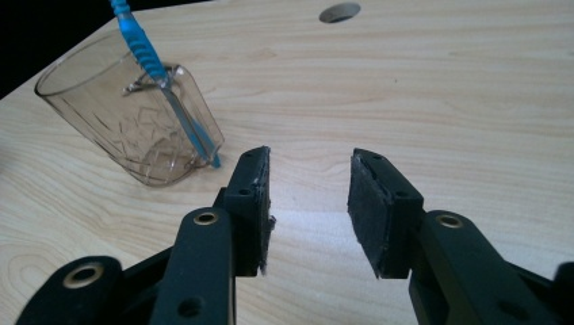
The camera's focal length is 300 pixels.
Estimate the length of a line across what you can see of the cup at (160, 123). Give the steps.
Physical size ~ 13.0 cm
Endpoints: (73, 51), (209, 164)
Size in the image = sqrt((209 - 73)**2 + (164 - 51)**2) = 177 px
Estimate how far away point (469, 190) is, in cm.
16.6
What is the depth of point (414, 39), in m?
0.27
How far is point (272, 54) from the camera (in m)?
0.33
